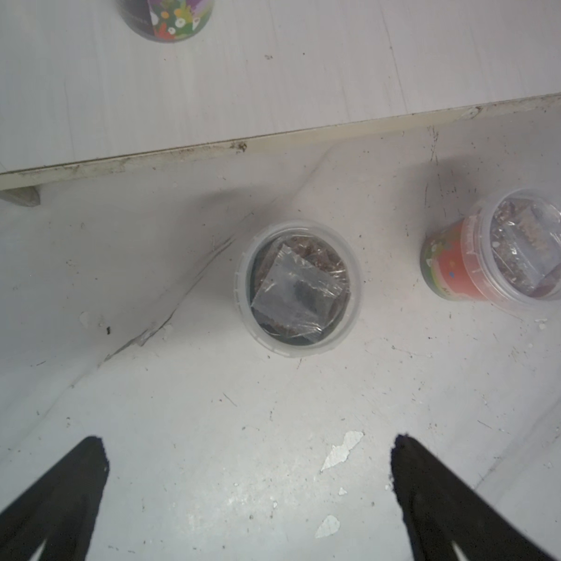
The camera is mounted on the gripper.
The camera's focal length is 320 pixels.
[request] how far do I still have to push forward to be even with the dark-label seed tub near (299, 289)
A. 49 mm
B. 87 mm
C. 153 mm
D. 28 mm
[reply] B.
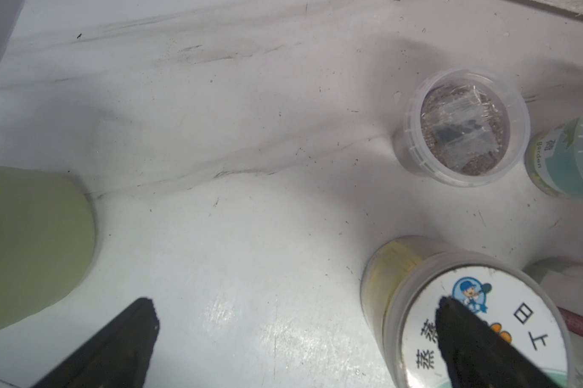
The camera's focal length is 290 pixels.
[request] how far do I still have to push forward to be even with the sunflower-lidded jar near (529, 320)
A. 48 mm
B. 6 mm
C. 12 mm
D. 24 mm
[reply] D.
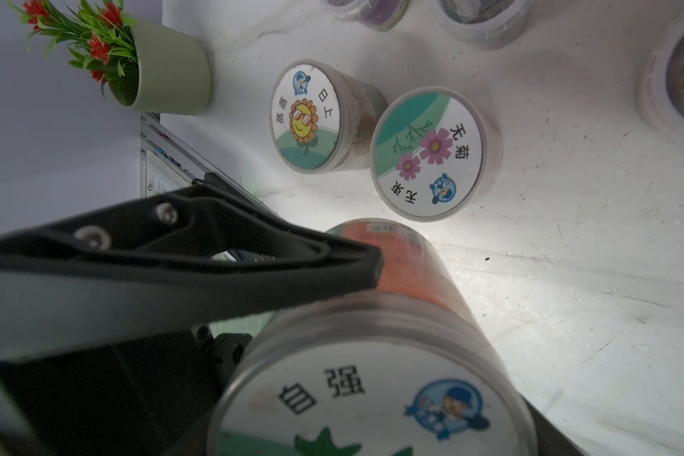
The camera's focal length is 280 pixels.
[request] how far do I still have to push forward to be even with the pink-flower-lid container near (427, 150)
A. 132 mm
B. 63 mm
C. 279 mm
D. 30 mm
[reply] A.
